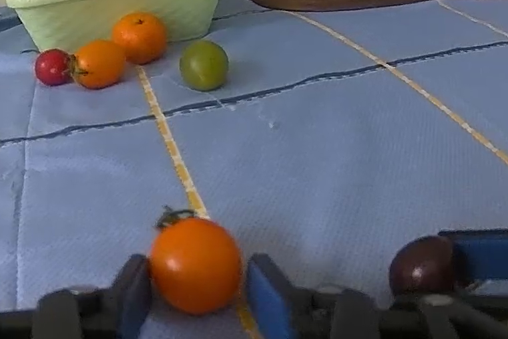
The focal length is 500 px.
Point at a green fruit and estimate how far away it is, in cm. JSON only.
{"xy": [204, 65], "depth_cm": 27.4}
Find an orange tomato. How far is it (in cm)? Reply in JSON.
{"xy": [195, 274], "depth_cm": 13.6}
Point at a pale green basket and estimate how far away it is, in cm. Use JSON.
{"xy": [121, 10], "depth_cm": 32.8}
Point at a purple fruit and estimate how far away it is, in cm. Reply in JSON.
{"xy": [422, 274], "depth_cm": 14.0}
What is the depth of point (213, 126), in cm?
24.9
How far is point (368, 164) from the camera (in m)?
0.214
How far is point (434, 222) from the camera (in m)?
0.181
